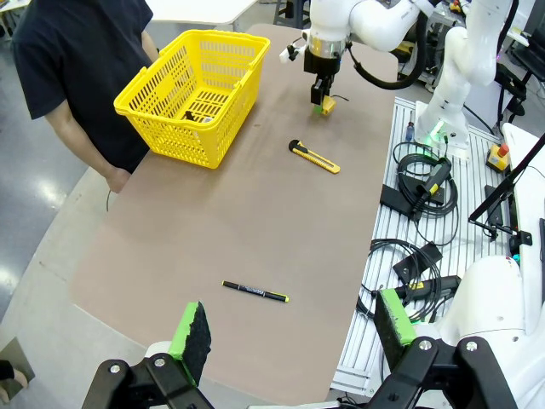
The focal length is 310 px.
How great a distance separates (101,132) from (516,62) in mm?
4258

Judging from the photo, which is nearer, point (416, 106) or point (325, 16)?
point (325, 16)

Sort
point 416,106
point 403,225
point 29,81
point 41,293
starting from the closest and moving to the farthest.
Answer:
point 29,81, point 403,225, point 416,106, point 41,293

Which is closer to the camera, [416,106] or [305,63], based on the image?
[305,63]

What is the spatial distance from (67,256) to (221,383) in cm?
152.0

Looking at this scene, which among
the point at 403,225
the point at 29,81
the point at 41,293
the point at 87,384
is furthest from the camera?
the point at 41,293

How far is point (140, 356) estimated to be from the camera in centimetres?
129.5

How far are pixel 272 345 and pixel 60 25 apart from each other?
2.781 feet

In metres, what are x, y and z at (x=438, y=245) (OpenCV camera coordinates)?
(0.485, 0.111, 0.795)

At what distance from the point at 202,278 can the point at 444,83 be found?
90.8 centimetres

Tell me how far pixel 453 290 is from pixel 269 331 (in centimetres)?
51.3

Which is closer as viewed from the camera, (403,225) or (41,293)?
(403,225)

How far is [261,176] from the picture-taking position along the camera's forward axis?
0.726m

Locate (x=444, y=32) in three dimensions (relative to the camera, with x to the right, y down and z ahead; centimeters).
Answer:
(154.9, -155.0, 211.9)

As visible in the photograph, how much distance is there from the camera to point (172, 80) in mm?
746

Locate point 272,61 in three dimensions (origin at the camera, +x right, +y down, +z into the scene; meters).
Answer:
(0.007, -0.490, 0.962)

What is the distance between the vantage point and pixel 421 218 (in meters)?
0.837

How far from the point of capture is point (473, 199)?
874mm

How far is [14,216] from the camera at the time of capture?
1664 mm

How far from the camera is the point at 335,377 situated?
630mm

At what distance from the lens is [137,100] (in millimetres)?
649

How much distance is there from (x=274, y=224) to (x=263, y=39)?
1.514 feet

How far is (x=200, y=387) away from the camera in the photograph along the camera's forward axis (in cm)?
124.4
